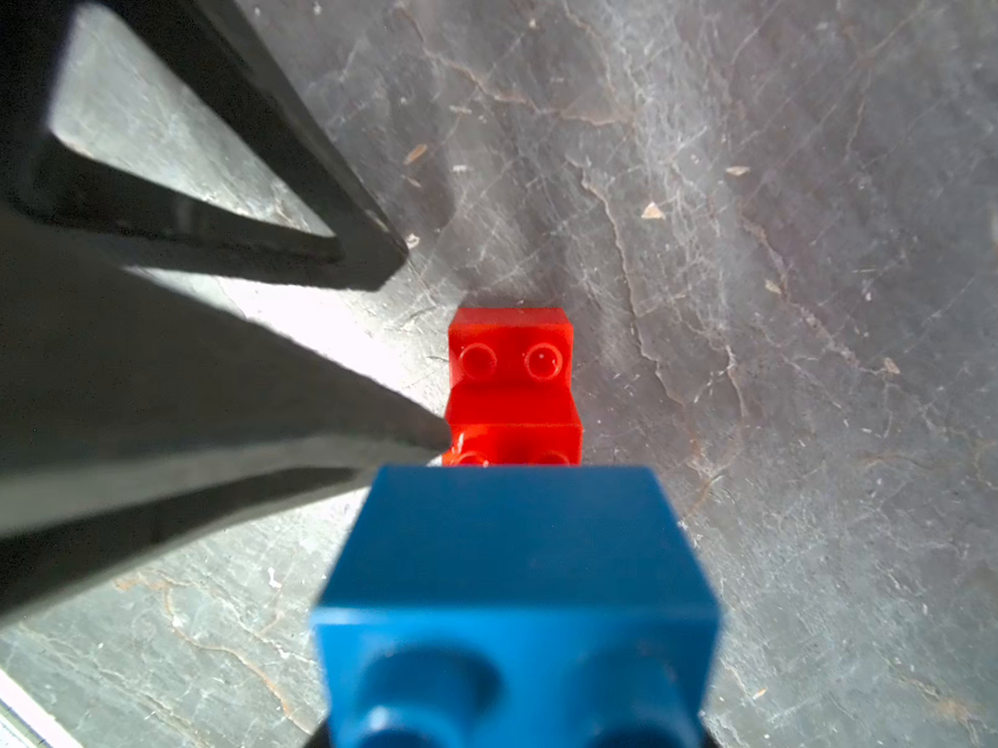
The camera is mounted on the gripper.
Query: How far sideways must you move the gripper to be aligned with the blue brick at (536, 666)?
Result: 2 mm right
